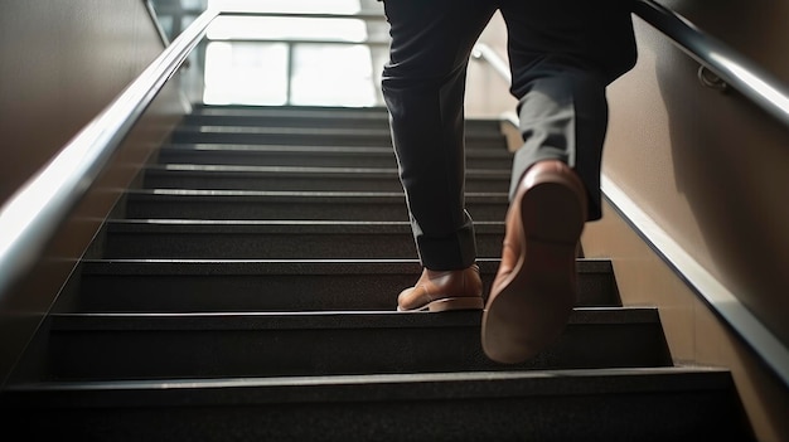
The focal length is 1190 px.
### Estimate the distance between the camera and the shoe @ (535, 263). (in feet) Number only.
5.4

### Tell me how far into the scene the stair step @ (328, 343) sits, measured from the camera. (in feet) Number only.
7.1

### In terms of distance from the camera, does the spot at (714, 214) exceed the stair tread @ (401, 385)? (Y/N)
Y

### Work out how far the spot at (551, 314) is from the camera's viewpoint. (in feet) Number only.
5.6

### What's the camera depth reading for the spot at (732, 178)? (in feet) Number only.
7.0

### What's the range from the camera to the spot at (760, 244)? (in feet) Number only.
6.7

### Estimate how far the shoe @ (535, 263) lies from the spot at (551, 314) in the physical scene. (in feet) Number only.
0.3

